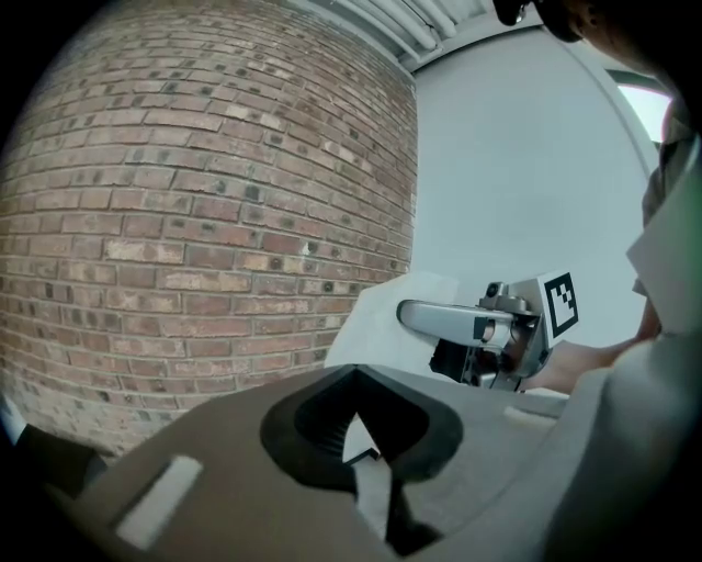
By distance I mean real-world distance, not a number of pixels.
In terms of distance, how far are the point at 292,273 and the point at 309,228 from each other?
0.471 feet

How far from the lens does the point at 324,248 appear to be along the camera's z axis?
510 millimetres

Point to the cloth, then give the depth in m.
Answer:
(378,324), 0.158 m

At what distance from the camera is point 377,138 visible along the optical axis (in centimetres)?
57.8

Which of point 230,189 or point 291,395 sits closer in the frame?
point 291,395

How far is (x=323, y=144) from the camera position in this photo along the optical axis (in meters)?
0.448

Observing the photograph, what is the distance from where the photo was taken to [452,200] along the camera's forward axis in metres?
0.637

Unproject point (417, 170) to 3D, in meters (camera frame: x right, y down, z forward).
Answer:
(0.346, -0.605, 0.763)

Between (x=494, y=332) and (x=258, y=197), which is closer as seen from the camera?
(x=494, y=332)

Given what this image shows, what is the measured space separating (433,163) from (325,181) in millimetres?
621

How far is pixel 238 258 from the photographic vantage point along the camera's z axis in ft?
1.208

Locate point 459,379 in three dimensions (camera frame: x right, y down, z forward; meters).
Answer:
(0.126, 0.115, 0.161)

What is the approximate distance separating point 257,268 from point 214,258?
110mm

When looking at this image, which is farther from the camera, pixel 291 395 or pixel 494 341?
pixel 494 341

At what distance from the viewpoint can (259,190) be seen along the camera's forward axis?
1.216ft

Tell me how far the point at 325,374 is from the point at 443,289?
14.3 centimetres

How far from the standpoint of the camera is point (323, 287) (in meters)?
0.525

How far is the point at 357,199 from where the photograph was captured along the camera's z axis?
56.0 centimetres
